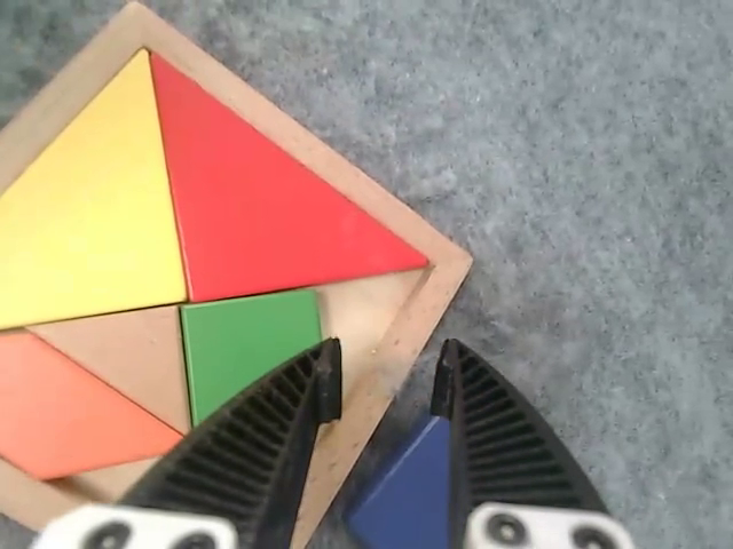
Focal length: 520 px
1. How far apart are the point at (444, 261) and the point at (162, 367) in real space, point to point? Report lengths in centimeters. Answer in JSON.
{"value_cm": 8.5}
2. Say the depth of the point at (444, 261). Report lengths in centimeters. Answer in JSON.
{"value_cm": 15.9}
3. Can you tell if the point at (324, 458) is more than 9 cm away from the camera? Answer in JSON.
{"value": true}
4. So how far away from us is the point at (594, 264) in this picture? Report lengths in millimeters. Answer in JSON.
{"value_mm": 186}
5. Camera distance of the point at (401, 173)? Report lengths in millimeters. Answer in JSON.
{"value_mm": 169}
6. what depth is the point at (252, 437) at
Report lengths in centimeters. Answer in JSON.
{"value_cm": 9.3}
